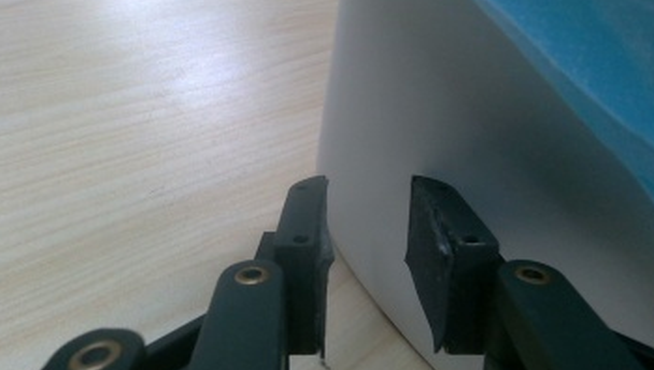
<question>Depth of the cooker at (456, 120) from the viewer? In cm, please. Round it. Don't use digits.</question>
<answer>Nine centimetres</answer>
<question>Give me the depth of the surface at (501, 322). In cm, please. Round it. Don't use digits.</question>
<answer>Seven centimetres</answer>
<question>From where this photo was taken, how far away is the surface at (415, 56)? In cm, please. Round it. Don't use digits.</question>
<answer>Nine centimetres</answer>
